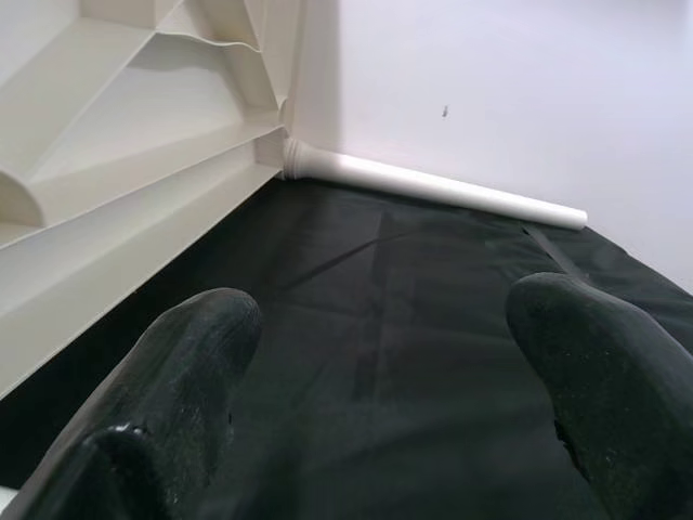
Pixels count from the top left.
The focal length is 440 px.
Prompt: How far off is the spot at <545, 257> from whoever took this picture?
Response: Approximately 423 mm.

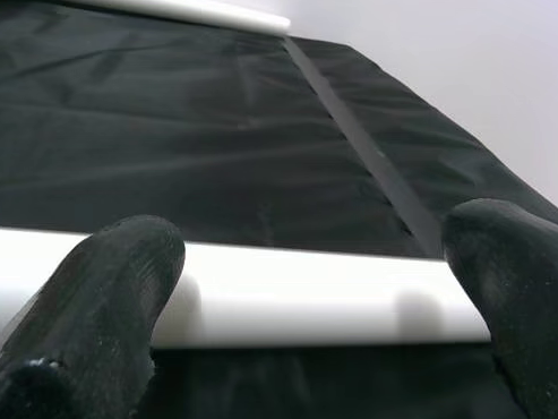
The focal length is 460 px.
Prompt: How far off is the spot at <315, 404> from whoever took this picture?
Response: Approximately 132 mm.

